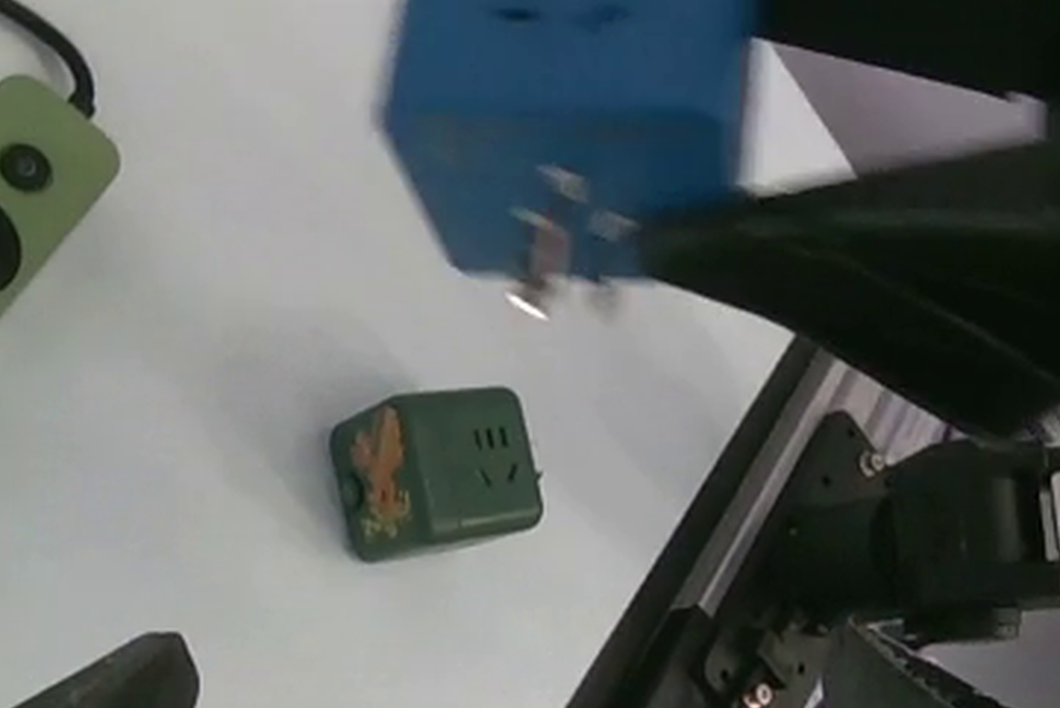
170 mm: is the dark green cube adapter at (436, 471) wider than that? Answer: No
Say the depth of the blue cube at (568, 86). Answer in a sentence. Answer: The blue cube at (568, 86) sits about 180 mm away.
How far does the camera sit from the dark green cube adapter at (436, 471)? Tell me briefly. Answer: 415 mm.
